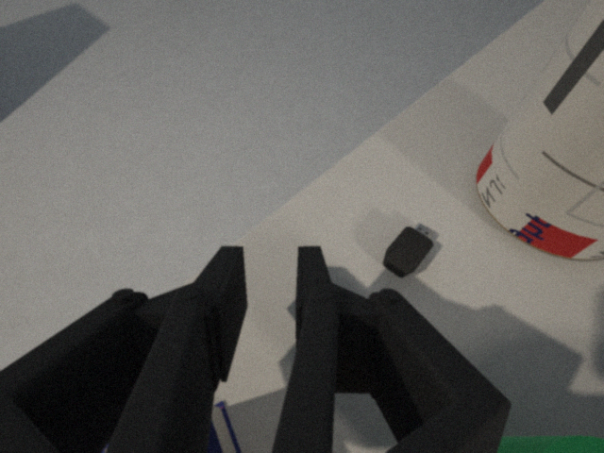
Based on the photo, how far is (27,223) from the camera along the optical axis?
1.03 m

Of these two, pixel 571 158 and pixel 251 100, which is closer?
pixel 571 158

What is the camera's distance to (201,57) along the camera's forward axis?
5.135 ft

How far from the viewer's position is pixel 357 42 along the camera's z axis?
5.443 ft

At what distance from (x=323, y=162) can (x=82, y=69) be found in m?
1.22

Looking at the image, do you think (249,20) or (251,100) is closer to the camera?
(251,100)

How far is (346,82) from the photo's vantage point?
1471 mm

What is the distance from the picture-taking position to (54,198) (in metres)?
1.09

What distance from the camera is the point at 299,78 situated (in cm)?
148.1

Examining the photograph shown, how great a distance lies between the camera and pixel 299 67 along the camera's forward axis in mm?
1531

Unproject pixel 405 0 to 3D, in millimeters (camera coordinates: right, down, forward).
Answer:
(612, -1338, 1930)

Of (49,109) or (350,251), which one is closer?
(350,251)

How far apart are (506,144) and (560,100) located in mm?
31

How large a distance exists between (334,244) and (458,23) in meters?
2.15

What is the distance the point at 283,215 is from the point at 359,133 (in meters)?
1.20

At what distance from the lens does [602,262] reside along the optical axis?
0.15 meters

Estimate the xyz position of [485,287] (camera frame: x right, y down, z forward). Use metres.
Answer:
(0.081, 0.027, 0.144)
